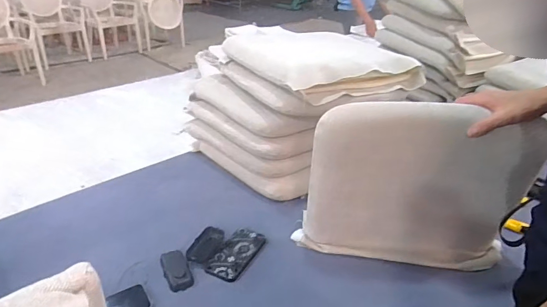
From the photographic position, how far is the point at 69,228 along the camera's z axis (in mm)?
1026

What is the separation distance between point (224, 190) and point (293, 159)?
0.808 feet

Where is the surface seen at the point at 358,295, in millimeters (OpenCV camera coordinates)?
(183, 305, 854)

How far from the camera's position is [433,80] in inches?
66.72

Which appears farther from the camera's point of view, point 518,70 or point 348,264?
point 518,70

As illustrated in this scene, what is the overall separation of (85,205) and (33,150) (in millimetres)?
856

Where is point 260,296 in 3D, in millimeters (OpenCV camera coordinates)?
(-28, 298, 831)

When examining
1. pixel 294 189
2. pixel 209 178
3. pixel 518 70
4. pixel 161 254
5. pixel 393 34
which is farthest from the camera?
pixel 393 34

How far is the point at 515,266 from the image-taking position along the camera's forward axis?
0.923m

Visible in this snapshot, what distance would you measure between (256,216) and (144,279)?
32.9 cm

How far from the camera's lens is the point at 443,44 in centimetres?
162.7

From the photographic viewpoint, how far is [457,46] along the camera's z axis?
157.6cm

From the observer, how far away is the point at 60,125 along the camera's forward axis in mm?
2058

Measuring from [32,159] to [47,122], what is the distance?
453 millimetres

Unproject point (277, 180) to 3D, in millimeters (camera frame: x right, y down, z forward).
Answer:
(13, 76, 1122)

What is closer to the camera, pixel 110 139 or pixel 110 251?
pixel 110 251

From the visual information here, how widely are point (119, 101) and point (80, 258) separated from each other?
1.592 meters

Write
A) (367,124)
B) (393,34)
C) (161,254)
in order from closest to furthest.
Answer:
1. (367,124)
2. (161,254)
3. (393,34)

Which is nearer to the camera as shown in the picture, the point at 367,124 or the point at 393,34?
the point at 367,124

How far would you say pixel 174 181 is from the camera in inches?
48.20

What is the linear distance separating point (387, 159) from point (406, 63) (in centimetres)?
45.3

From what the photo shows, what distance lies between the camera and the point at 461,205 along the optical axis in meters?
0.877

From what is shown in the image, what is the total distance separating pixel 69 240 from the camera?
98.0 cm
